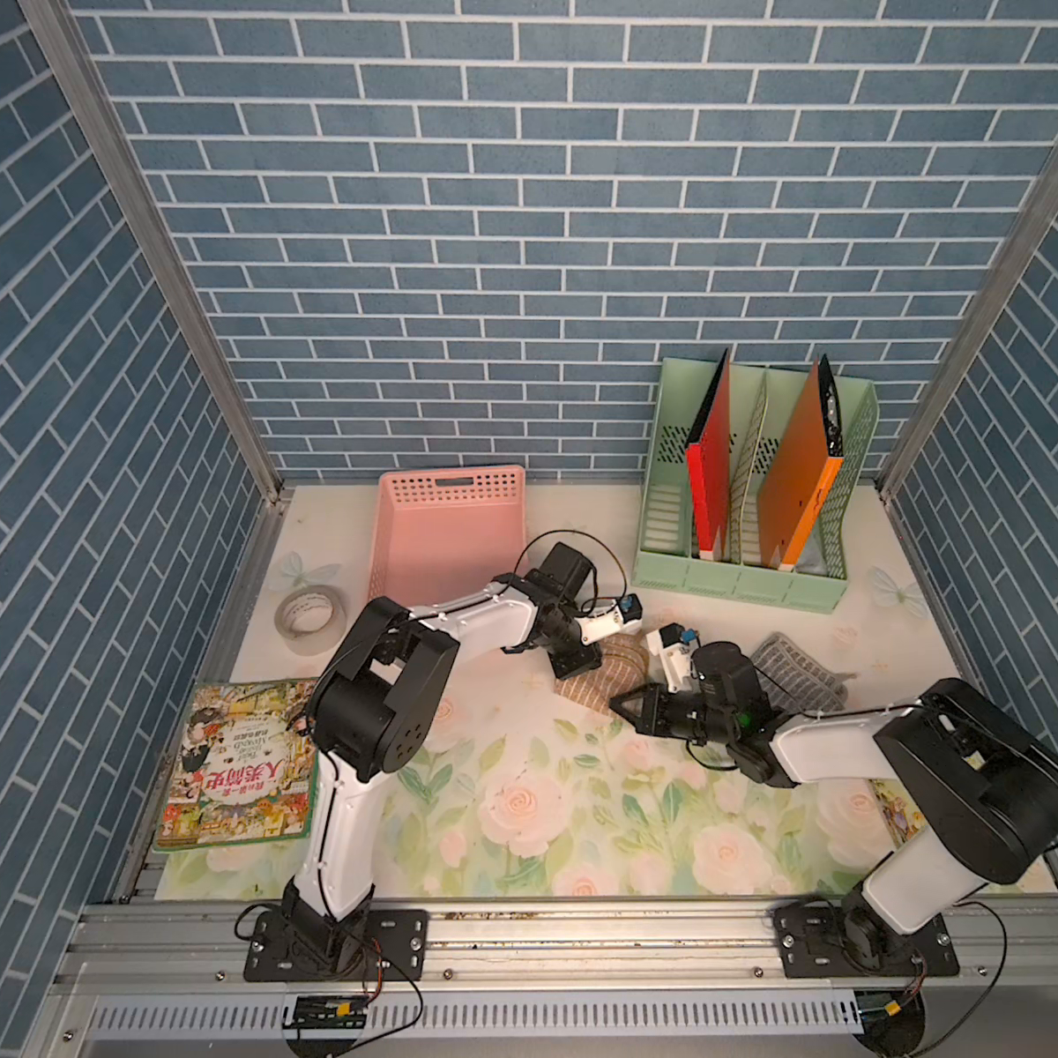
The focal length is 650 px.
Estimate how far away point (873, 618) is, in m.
1.068
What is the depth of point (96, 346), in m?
0.804
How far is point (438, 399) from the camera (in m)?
1.123
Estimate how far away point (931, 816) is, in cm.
49.5
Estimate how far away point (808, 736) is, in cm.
63.5
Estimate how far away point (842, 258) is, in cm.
93.2
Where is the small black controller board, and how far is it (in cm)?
(308, 1009), 72.6 cm
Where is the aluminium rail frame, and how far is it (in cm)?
(499, 978), 73.8 cm
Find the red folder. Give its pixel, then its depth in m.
(708, 446), 0.888 m
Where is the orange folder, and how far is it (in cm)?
(797, 482), 86.5 cm
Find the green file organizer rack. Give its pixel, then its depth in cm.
(762, 401), 105.1 cm
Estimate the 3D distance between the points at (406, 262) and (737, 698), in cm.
74.2
